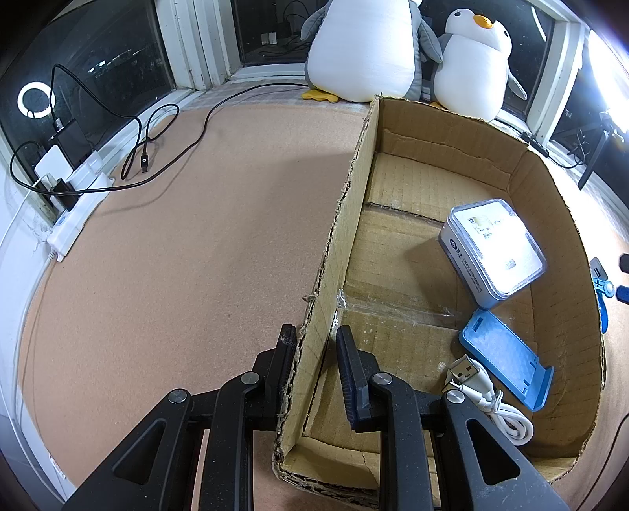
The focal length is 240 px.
Prompt: What depth would a depth sensor at the camera report for point [296, 127] (cm)? Round it. Digits only.
Response: 25

Prompt: What depth would a depth sensor at the camera report for point [374, 199] (cm)? Round it. Digits only.
Response: 18

Prompt: What depth would a depth sensor at the camera report for point [499, 368] (cm)? Round it. Digits only.
Response: 10

Prompt: What depth would a depth sensor at the camera report for point [137, 298] (cm)? Round it. Digits only.
Response: 15

